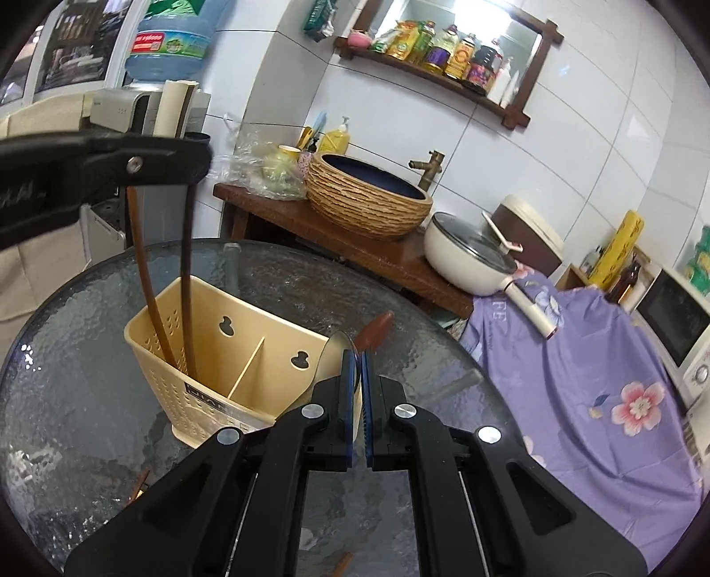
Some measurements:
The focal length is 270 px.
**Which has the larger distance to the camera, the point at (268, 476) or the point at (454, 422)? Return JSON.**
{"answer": "point at (454, 422)"}

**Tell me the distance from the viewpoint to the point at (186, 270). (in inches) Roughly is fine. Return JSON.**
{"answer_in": 6}

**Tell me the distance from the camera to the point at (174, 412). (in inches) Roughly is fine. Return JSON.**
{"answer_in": 6}

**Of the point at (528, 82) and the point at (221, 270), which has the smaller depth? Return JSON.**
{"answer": "point at (221, 270)"}

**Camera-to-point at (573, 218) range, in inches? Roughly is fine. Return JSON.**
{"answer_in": 33}

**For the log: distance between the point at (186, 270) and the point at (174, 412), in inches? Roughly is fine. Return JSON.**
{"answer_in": 4}

